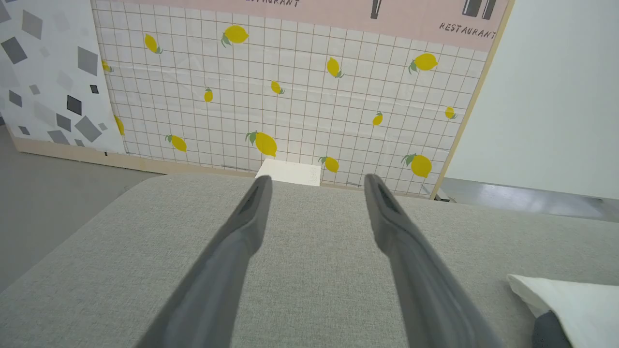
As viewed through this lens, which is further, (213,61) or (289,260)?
(213,61)

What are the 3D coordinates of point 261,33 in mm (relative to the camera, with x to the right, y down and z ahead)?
(-147, -417, 744)

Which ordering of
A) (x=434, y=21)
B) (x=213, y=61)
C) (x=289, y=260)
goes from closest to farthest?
(x=289, y=260) → (x=434, y=21) → (x=213, y=61)

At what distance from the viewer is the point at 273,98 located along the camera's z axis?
2.754 feet

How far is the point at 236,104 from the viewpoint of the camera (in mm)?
857

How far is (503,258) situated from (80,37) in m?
1.262

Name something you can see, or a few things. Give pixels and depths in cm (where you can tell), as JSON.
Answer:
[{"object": "lemon-patterned tiled wall", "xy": [290, 96], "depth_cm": 83.2}, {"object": "garment", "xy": [570, 305]}]

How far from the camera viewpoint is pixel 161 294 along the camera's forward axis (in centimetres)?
21.2

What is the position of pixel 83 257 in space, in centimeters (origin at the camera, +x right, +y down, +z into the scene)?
(-23.6, 9.8, 23.8)

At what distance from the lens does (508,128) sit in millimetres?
1008

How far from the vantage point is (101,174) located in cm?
99.1

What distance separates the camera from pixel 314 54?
0.763m

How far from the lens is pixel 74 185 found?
2.999 feet

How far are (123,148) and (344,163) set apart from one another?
0.923 metres

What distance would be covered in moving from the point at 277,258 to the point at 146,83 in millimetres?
891

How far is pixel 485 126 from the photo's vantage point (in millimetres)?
1009

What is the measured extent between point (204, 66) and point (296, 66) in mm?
312

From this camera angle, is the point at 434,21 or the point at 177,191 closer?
the point at 177,191
